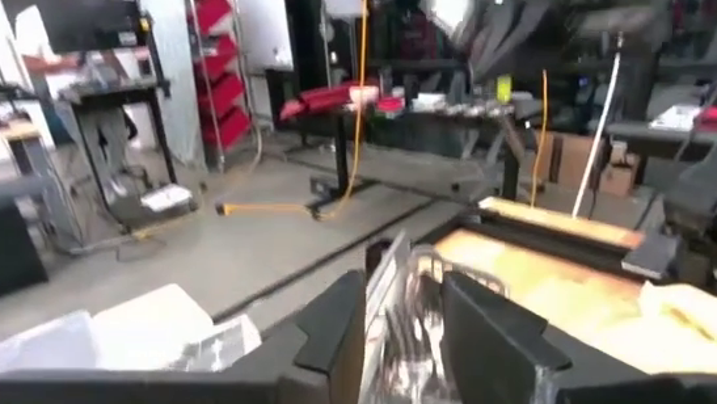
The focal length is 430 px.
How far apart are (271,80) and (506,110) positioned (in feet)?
10.16

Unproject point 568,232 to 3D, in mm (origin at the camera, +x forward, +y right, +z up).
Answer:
(738, 369, -54)

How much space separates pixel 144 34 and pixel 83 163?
4.083 feet

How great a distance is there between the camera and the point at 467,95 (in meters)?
2.69

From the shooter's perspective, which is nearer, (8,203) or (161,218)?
(8,203)

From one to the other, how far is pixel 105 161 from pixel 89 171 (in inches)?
6.39

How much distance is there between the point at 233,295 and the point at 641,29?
221.3cm

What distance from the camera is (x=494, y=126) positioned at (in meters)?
2.16

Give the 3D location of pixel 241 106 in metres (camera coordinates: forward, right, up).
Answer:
(4.333, -1.176, 0.957)

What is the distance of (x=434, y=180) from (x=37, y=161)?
115.21 inches

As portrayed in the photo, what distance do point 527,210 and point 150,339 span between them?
56.07 inches

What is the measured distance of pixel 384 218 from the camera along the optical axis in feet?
10.16

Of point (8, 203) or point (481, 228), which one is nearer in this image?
point (481, 228)

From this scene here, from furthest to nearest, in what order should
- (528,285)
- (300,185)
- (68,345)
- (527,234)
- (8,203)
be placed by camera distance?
1. (300,185)
2. (8,203)
3. (68,345)
4. (527,234)
5. (528,285)

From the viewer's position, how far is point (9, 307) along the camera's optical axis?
2.24 metres

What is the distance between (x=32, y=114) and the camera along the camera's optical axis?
2.86m

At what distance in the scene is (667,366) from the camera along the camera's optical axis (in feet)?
1.40

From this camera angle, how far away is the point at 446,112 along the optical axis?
2308mm

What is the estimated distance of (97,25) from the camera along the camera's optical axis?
2.61 meters

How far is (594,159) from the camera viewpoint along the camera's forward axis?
3.028 ft

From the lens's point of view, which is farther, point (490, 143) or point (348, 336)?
point (490, 143)

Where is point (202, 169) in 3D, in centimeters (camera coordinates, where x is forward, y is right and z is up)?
(433.3, -158.2, 32.3)

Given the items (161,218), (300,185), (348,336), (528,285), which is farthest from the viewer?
(300,185)
